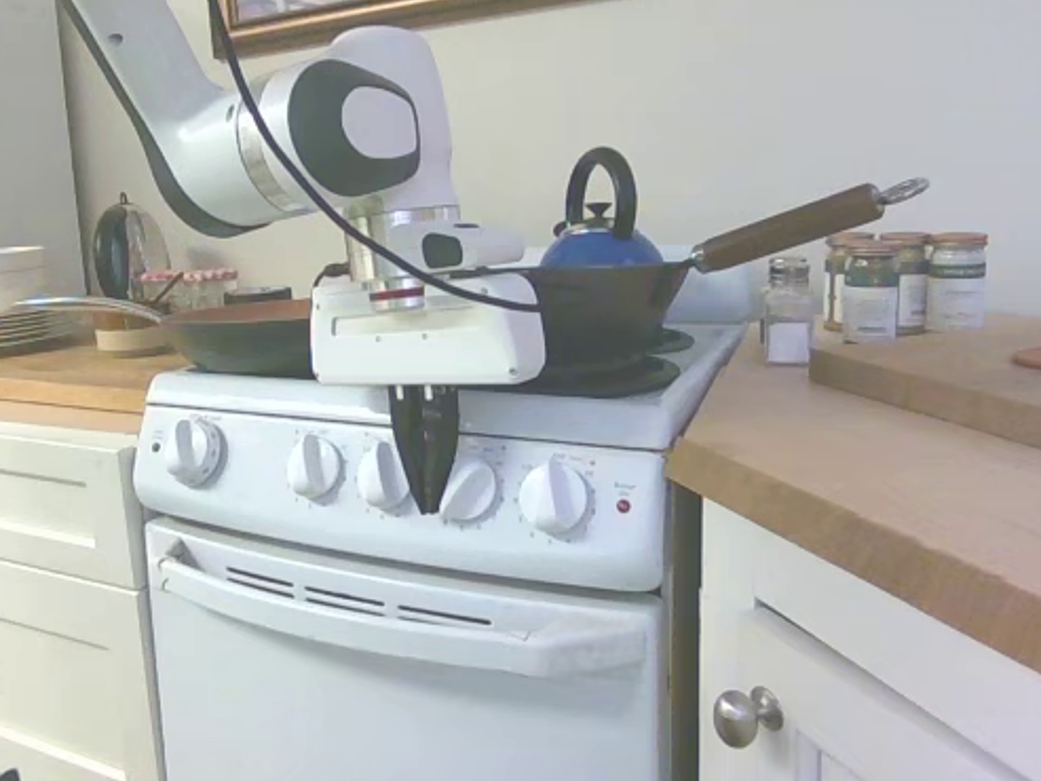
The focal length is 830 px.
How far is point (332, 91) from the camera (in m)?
0.494
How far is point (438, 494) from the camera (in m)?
0.614
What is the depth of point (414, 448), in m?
0.619
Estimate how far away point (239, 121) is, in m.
0.515
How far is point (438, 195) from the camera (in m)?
0.584
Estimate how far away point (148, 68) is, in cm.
53.6
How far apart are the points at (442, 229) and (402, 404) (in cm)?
13.7
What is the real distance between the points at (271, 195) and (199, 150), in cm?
5.9
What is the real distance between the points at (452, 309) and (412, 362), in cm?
5.3
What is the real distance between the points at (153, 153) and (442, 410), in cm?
26.9
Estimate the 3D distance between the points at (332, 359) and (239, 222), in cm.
14.1
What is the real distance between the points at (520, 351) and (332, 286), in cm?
18.6
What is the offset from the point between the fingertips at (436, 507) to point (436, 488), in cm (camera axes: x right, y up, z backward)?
-0.1, 1.8, 1.6
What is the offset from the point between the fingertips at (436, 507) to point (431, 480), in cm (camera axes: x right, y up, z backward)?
-0.4, 2.4, 1.5
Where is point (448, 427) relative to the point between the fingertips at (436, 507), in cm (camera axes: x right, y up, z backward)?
0.9, 6.2, 1.3
